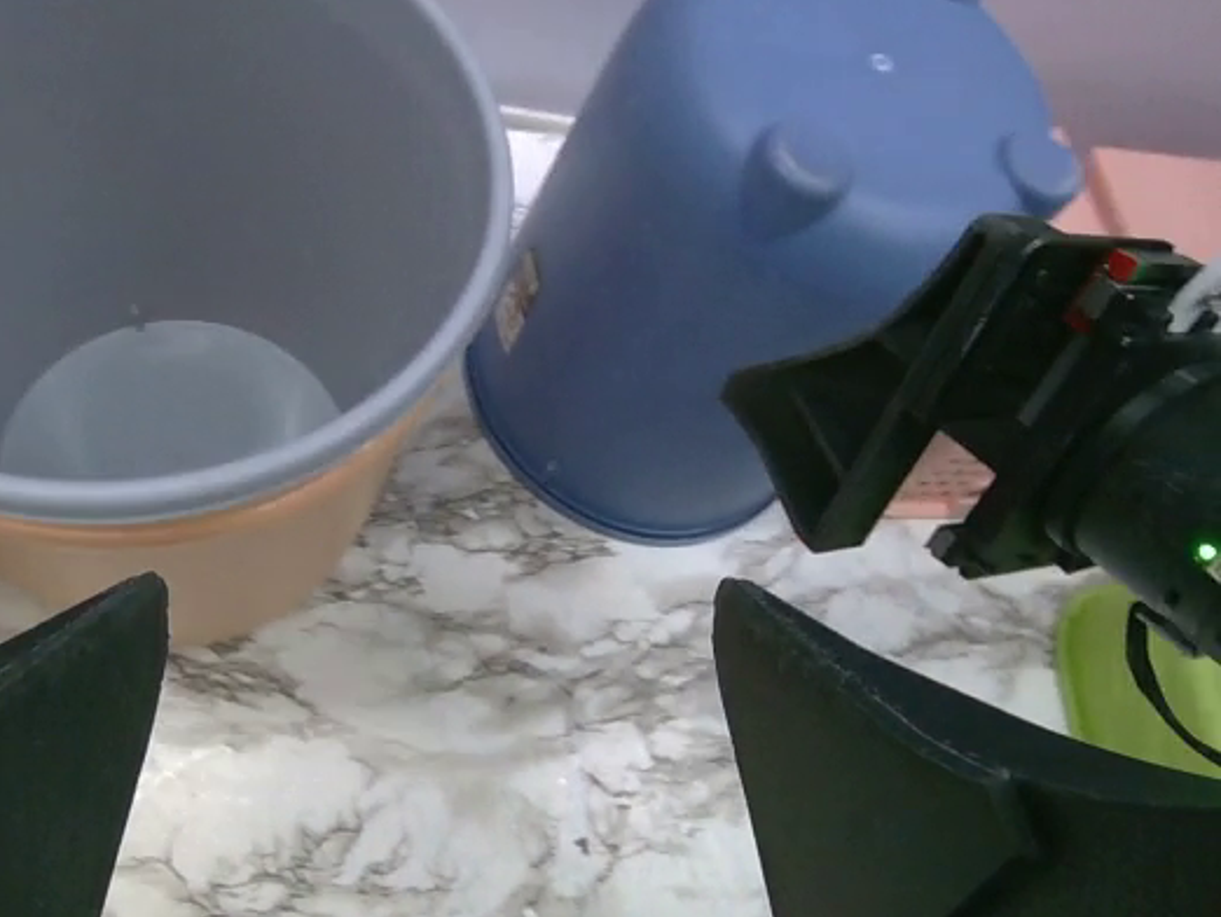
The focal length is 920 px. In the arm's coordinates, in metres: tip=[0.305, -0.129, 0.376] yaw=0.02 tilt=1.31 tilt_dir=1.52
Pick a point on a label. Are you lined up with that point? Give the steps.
Label: pixel (522, 286)
Spot straight below the gripper: (300, 806)
Error right in the image ~ 0.094 m
Error up in the image ~ 0.262 m
Image right, in the arm's axes = (cos(yaw), sin(yaw)) = (cos(0.02), sin(0.02)) = (1.000, 0.020)
Image up, in the arm's axes = (-sin(yaw), cos(yaw)) = (-0.020, 1.000)
Move = error right * image right + error up * image up = 0.094 * (1.000, 0.020) + 0.262 * (-0.020, 1.000) = (0.089, 0.264) m
New position = tip + move = (0.305, -0.129) + (0.089, 0.264) = (0.394, 0.135) m
Length of the move = sqrt(0.089**2 + 0.264**2) = 0.279 m
Lined up (within 0.02 m)? 0.279 >= 0.02, so no
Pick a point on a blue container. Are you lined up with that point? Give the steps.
Blue container: pixel (808, 111)
Spot straight below the gripper: (300, 806)
Error right in the image ~ 0.159 m
Error up in the image ~ 0.232 m
Image right, in the arm's axes = (cos(yaw), sin(yaw)) = (cos(0.02), sin(0.02)) = (1.000, 0.020)
Image up, in the arm's axes = (-sin(yaw), cos(yaw)) = (-0.020, 1.000)
Move = error right * image right + error up * image up = 0.159 * (1.000, 0.020) + 0.232 * (-0.020, 1.000) = (0.154, 0.235) m
New position = tip + move = (0.305, -0.129) + (0.154, 0.235) = (0.459, 0.106) m
Length of the move = sqrt(0.154**2 + 0.235**2) = 0.281 m
Lined up (within 0.02 m)? 0.281 >= 0.02, so no
